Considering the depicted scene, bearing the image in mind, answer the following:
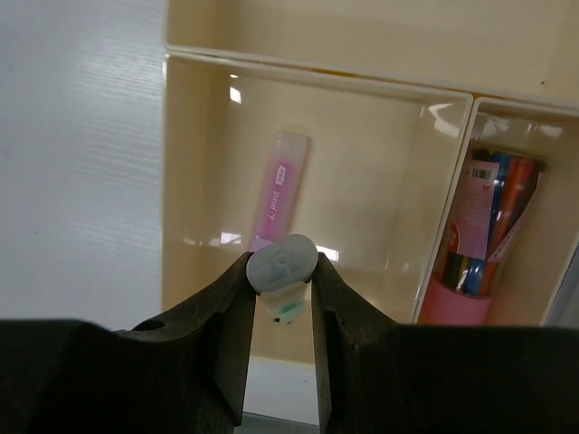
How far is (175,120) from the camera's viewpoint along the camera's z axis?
18.4 centimetres

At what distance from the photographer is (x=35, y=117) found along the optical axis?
24.7cm

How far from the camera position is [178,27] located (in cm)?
17.2

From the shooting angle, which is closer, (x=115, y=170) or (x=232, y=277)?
(x=232, y=277)

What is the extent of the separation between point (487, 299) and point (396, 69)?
0.160 m

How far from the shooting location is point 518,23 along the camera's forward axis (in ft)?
0.709

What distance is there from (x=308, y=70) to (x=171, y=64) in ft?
0.216

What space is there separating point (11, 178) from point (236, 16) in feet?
0.669

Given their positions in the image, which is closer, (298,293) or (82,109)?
(298,293)

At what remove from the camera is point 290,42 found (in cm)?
22.5

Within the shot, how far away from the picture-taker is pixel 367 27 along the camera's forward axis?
0.724 ft

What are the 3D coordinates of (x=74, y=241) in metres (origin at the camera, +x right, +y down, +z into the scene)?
(-0.174, 0.021, 0.274)

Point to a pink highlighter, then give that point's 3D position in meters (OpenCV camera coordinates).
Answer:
[279, 190], at (-0.013, -0.017, 0.253)

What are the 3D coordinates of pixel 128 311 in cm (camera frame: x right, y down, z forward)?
(-13.9, 8.0, 29.1)

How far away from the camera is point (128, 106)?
24.3cm

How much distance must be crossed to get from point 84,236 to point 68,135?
77 millimetres

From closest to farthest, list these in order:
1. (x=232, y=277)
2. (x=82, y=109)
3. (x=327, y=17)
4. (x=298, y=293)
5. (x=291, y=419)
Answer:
(x=232, y=277)
(x=298, y=293)
(x=327, y=17)
(x=82, y=109)
(x=291, y=419)

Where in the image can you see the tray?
[317, 76]

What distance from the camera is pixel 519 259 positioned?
222 millimetres
